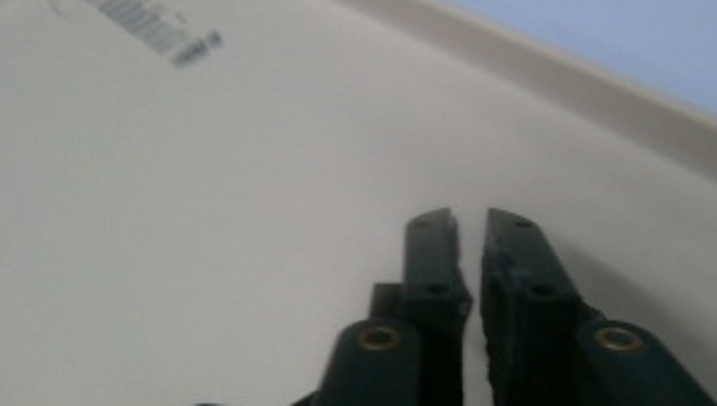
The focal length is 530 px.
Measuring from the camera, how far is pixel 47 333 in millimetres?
163

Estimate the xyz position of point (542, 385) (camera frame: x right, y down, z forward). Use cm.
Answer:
(2.7, 2.6, 7.3)

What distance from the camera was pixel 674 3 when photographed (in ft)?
0.471

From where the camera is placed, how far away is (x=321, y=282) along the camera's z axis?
0.140 metres

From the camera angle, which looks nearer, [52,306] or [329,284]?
[329,284]

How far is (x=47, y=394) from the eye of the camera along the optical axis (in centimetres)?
15.3

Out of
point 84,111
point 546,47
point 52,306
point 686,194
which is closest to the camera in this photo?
point 686,194

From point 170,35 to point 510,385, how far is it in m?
0.185

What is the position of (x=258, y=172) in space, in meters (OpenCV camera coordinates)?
(-0.030, -0.009, 0.164)

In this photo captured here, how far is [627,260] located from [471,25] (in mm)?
78

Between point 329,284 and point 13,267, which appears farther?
point 13,267

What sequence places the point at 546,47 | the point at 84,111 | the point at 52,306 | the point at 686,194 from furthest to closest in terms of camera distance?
1. the point at 84,111
2. the point at 52,306
3. the point at 546,47
4. the point at 686,194

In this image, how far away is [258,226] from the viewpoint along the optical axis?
15.5cm

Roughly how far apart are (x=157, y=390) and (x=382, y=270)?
67 millimetres

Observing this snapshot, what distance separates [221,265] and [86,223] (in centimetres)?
5.5

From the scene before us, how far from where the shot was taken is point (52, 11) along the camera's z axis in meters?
0.243

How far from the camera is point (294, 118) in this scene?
169 mm

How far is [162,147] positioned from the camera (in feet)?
0.600

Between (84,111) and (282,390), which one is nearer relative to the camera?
(282,390)

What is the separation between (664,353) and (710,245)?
0.061 metres

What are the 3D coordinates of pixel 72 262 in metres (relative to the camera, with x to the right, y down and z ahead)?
(-0.088, 0.019, 0.173)

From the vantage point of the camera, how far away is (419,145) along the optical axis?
0.149 meters

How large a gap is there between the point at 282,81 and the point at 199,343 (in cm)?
8.6
